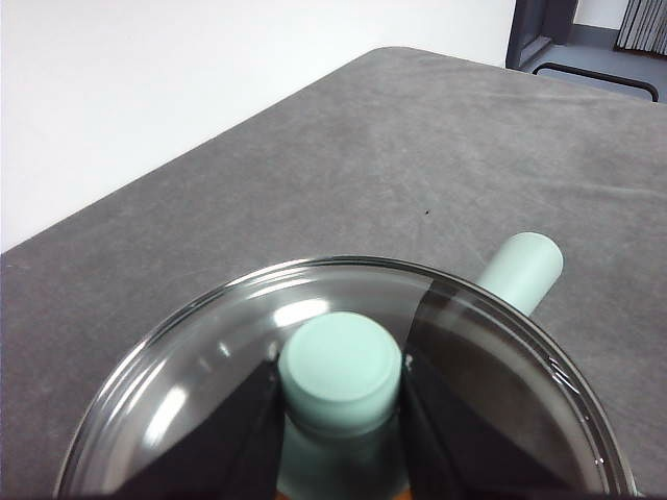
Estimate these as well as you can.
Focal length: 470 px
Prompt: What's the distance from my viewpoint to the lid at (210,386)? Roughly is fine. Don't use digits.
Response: One hundred seventy-one millimetres

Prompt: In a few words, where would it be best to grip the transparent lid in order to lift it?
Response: By the knob at its centre.

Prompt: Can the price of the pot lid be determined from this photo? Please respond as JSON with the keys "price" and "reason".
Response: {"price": null, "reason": "The photo does not show what the lid cost."}

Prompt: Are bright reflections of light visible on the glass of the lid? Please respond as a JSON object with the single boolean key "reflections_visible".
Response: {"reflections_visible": true}

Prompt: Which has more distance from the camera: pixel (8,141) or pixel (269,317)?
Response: Pixel (8,141)

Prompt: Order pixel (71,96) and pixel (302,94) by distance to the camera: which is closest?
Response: Pixel (71,96)

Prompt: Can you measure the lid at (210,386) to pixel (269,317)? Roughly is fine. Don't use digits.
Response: Thirty-four millimetres

